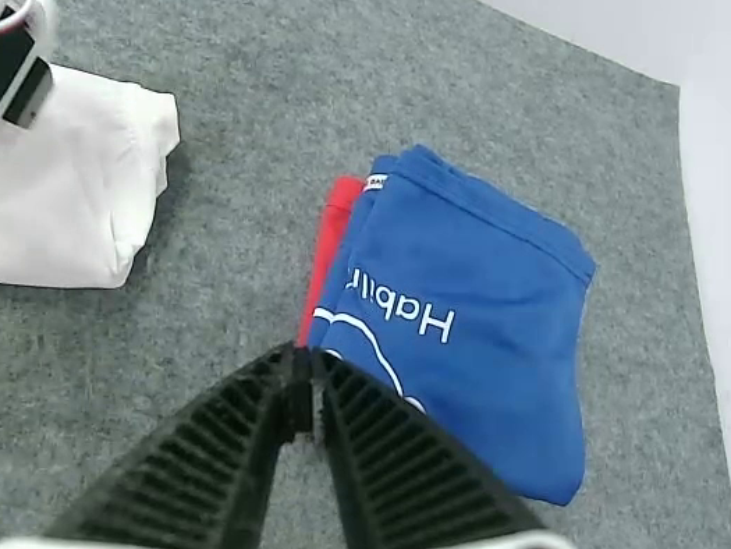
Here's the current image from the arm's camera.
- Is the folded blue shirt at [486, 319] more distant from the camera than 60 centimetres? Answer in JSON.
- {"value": false}
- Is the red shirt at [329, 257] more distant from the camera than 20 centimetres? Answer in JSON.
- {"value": true}
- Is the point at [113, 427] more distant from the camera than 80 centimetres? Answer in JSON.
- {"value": false}
